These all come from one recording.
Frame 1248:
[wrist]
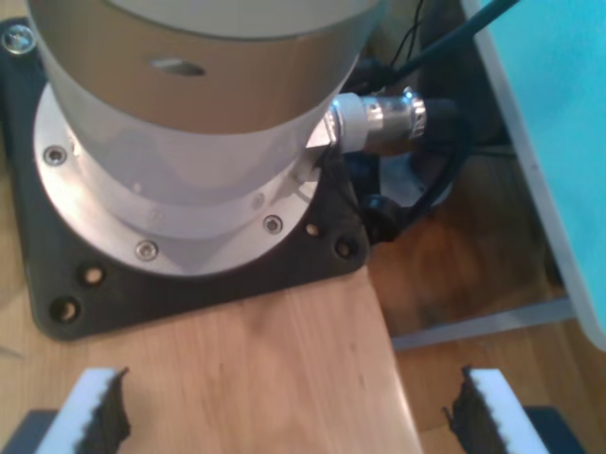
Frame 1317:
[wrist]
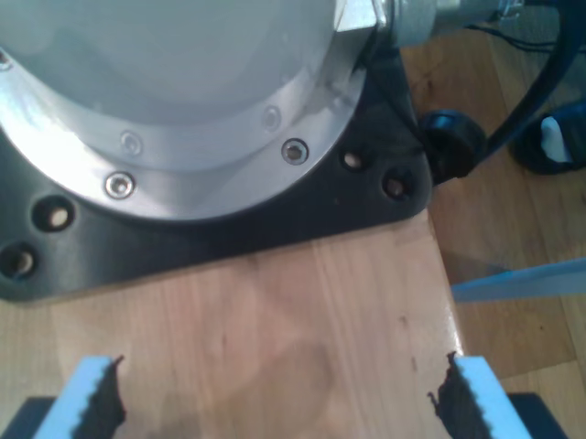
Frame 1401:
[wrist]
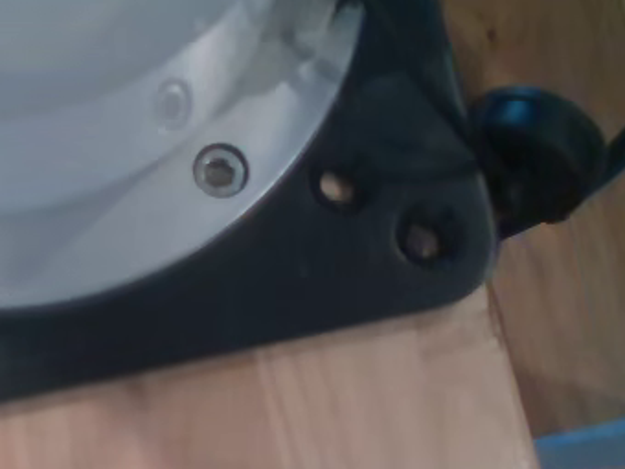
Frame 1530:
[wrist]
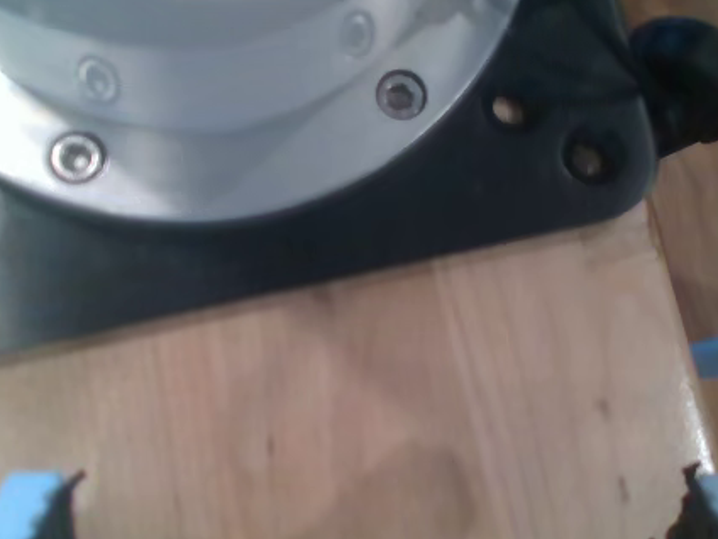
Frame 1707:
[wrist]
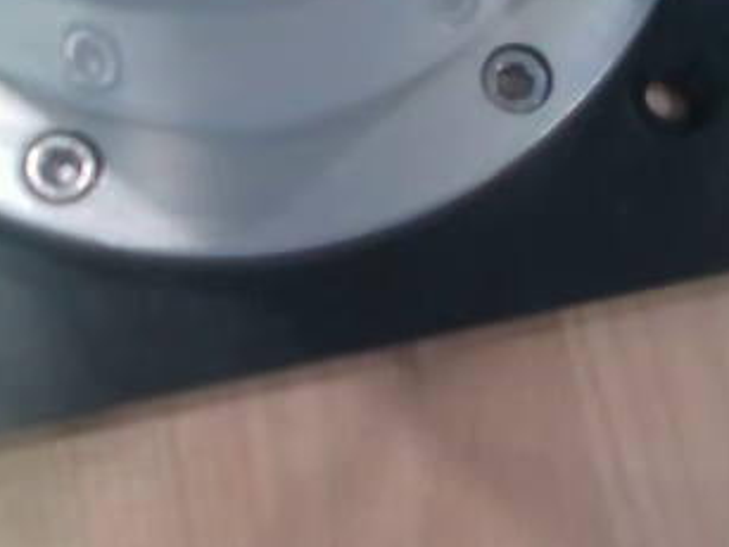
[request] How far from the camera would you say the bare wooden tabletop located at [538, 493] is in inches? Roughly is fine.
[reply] approximately 7 in
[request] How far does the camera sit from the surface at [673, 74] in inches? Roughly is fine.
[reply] approximately 7 in
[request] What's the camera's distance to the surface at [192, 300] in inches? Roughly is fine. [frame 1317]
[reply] approximately 7 in
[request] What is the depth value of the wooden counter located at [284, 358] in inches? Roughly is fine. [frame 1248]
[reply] approximately 10 in
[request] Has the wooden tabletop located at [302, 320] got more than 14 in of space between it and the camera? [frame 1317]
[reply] no
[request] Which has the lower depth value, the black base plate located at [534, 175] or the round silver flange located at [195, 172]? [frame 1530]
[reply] the round silver flange
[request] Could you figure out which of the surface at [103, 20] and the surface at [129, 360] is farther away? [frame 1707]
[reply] the surface at [129, 360]
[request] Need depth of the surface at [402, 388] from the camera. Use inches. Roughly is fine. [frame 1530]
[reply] approximately 7 in
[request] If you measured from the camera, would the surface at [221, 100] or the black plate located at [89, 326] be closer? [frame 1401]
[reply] the surface at [221, 100]
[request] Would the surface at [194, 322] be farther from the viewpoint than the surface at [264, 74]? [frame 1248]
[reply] yes
